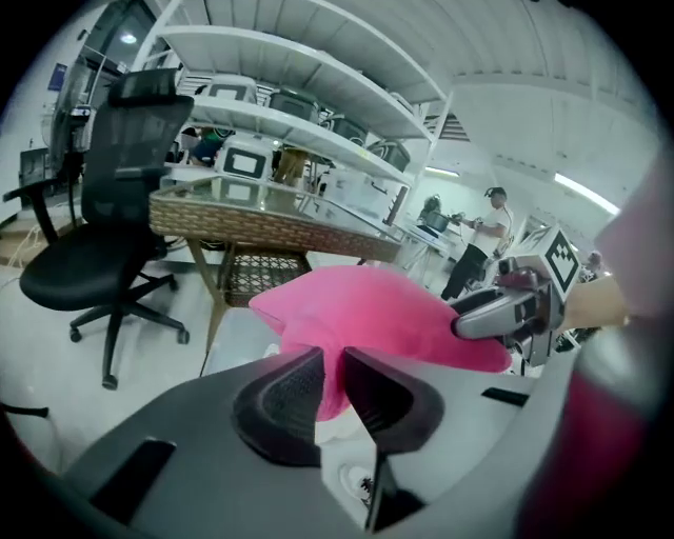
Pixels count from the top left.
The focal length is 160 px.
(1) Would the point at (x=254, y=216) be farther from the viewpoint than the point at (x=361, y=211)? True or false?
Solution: False
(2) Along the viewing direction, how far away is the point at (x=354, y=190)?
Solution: In this image, the depth of the point at (x=354, y=190) is roughly 45.8 inches.
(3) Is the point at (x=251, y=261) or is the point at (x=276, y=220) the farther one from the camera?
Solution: Depth comparison of the point at (x=251, y=261) and the point at (x=276, y=220): the farther is the point at (x=251, y=261).
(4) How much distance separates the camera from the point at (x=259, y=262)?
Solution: Judging by eye, the point at (x=259, y=262) is 27.7 inches from the camera.
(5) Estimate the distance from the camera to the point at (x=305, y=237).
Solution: The range from the camera to the point at (x=305, y=237) is 12.2 inches.
